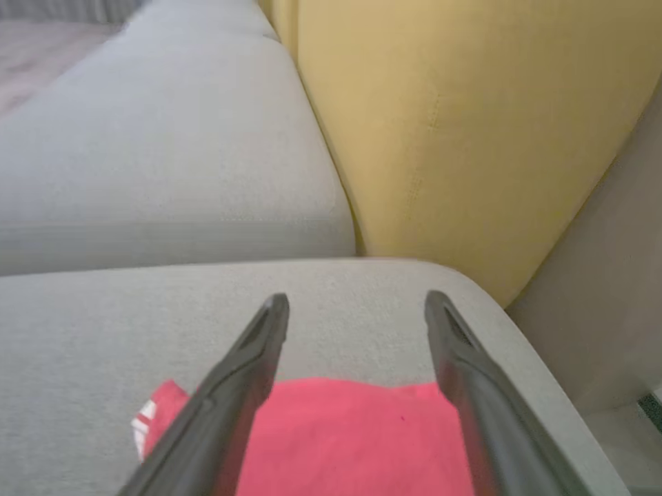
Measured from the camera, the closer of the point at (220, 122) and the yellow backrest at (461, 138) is the yellow backrest at (461, 138).
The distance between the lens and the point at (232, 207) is 17.7 inches.
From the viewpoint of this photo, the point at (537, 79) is 13.6 inches away.
